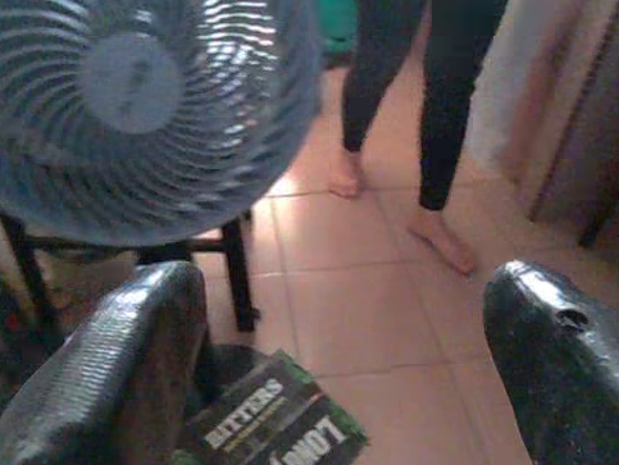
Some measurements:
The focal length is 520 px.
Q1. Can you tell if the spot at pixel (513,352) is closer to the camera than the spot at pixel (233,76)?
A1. yep

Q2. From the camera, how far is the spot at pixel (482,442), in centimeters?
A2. approx. 83.3 centimeters

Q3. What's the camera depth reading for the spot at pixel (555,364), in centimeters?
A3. approx. 7.2 centimeters

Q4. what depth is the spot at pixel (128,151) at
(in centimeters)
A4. approx. 32.5 centimeters

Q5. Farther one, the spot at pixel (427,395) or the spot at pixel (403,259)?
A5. the spot at pixel (403,259)

